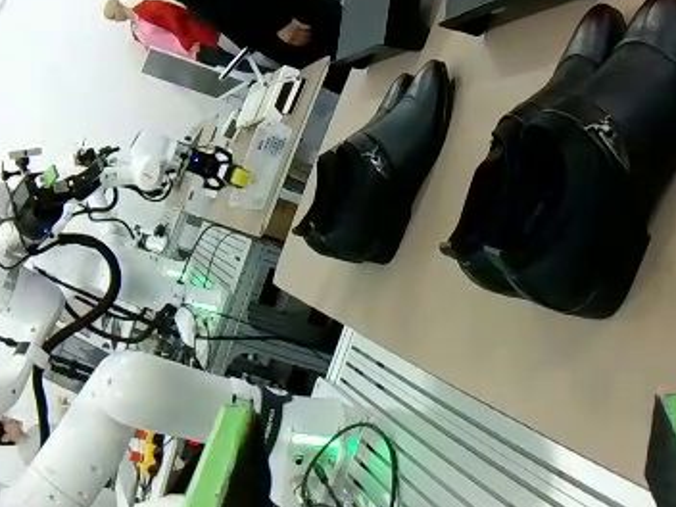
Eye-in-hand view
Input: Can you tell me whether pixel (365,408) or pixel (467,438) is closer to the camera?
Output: pixel (467,438)
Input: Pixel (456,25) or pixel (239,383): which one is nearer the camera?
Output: pixel (456,25)
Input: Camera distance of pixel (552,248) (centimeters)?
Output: 44.2
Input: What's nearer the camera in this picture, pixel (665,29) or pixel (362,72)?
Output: pixel (665,29)
